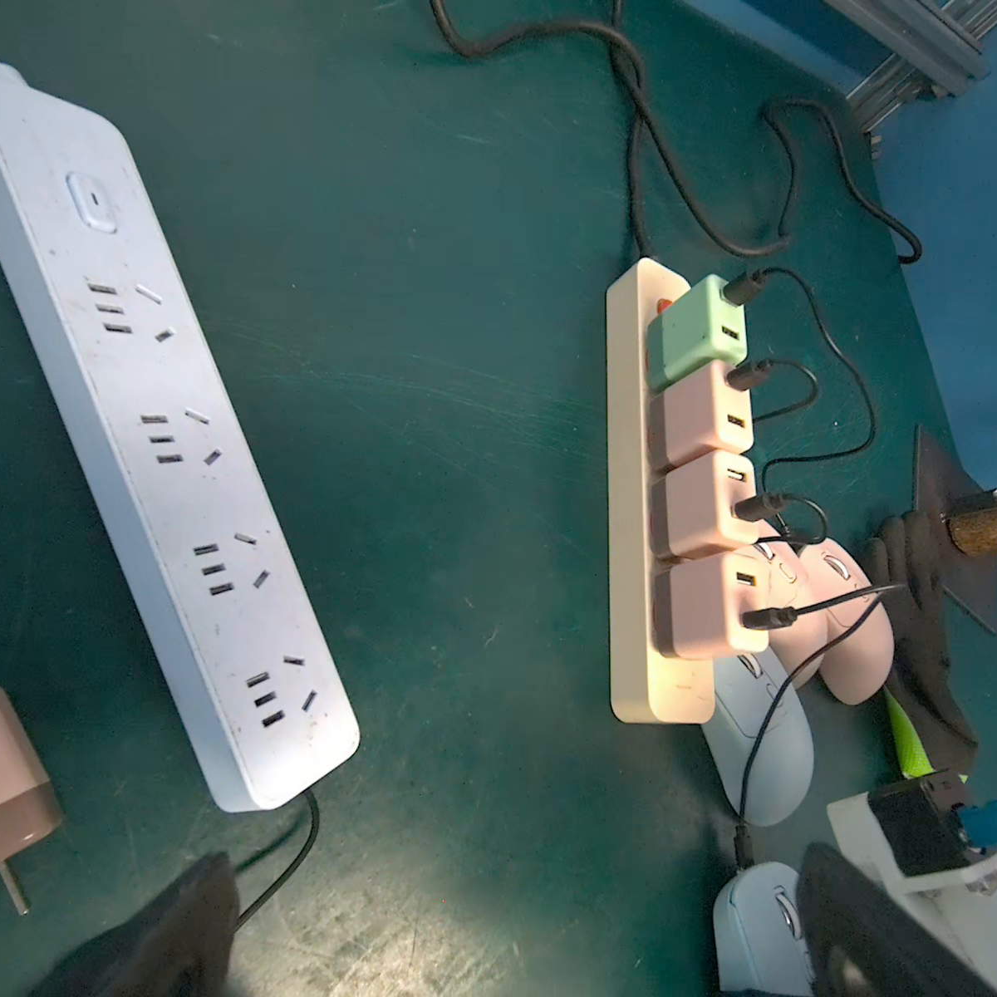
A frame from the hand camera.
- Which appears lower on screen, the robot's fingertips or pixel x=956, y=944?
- pixel x=956, y=944
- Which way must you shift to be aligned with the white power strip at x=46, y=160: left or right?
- left
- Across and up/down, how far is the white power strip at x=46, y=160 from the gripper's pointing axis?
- 0.147 m to the left, 0.109 m up
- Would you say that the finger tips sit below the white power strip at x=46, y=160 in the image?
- yes
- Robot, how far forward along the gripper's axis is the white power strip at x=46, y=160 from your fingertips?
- 0.146 m
